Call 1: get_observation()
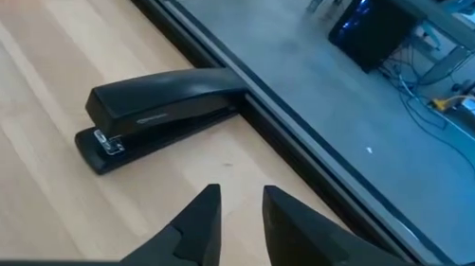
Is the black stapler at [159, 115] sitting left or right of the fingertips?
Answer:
Should be left.
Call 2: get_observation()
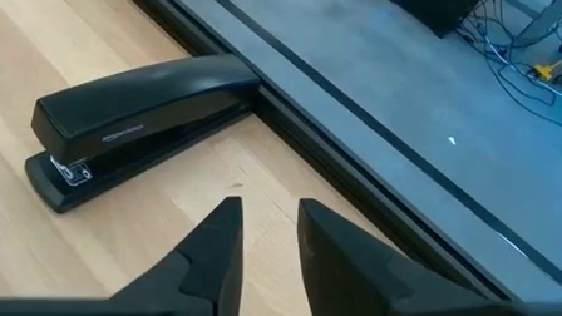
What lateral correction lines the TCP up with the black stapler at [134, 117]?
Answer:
0.061m to the left to line up with the black stapler at [134, 117].
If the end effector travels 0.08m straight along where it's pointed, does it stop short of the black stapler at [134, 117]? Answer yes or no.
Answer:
yes
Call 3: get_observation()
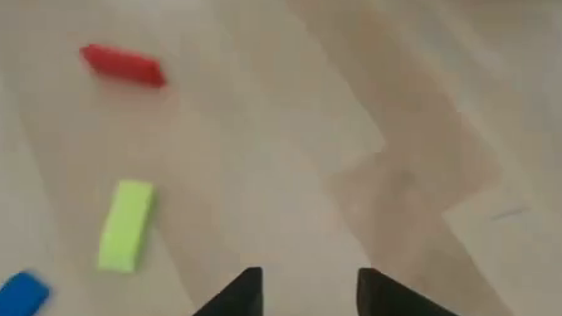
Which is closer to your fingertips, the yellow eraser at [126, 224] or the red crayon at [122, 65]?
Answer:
Nearer: the yellow eraser
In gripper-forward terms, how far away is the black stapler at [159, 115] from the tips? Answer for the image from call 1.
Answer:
0.118m.
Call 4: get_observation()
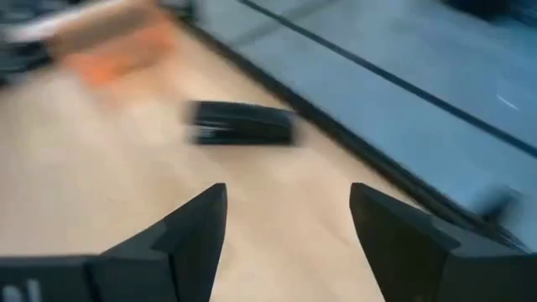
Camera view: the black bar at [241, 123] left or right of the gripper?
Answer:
The black bar at [241, 123]? left.
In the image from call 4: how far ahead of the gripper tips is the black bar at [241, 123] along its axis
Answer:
0.256m or so.
